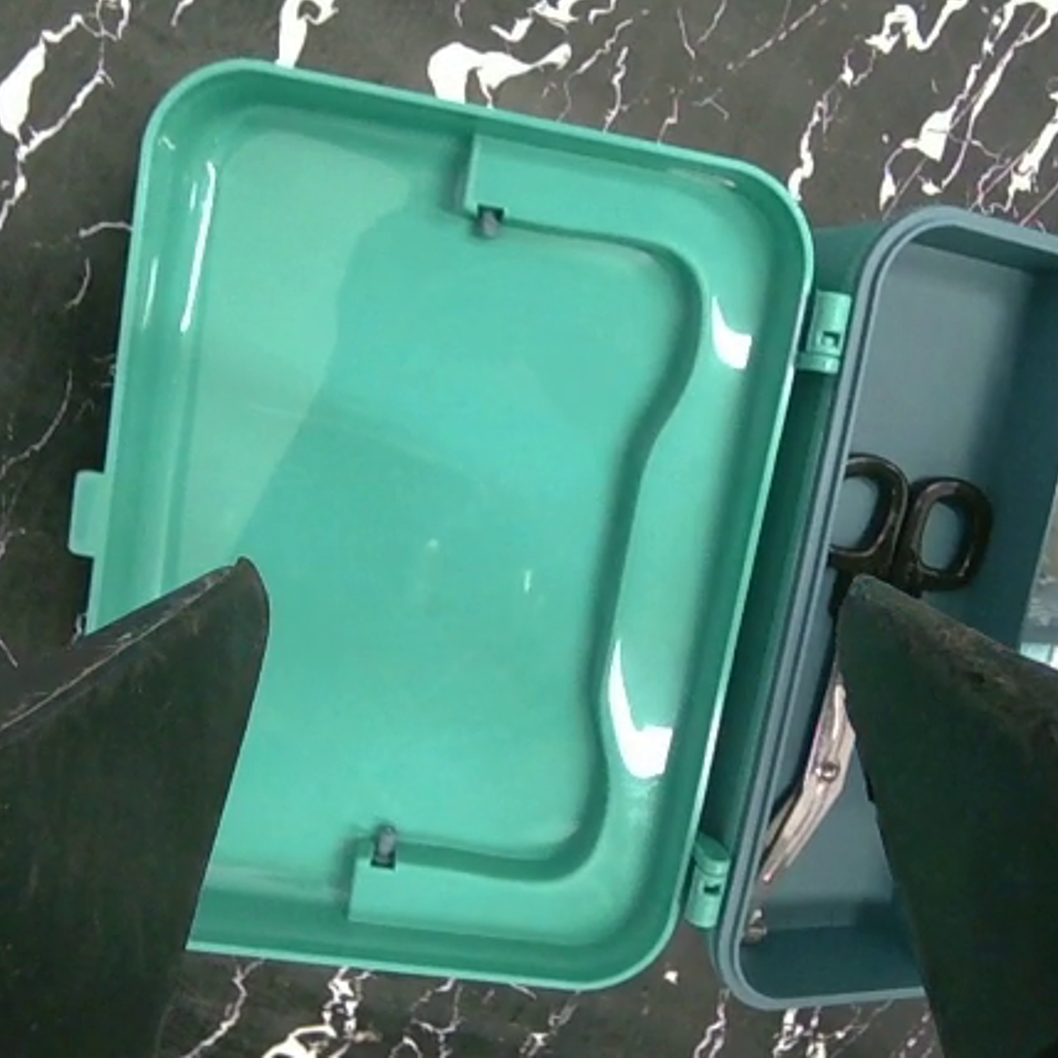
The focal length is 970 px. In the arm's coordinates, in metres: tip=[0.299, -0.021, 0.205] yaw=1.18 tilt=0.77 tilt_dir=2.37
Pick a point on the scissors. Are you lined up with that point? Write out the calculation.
Scissors: pixel (886, 552)
Going straight down, the gripper lands at: (406, 475)
Gap right in the picture: about 0.127 m
Gap up in the picture: about -0.023 m
Picture right, in the arm's axes = (cos(yaw), sin(yaw)) = (cos(1.18), sin(1.18)) = (0.381, 0.925)
Picture up, in the arm's axes = (-sin(yaw), cos(yaw)) = (-0.925, 0.381)
Move = gap right * picture right + gap up * picture up = 0.127 * (0.381, 0.925) + (-0.023) * (-0.925, 0.381) = (0.070, 0.109) m
New position = tip + move = (0.299, -0.021) + (0.070, 0.109) = (0.369, 0.088) m
Distance to move = sqrt(0.070^2 + 0.109^2) = 0.130 m
Lined up (within 0.02 m)? 0.130 >= 0.02, so no
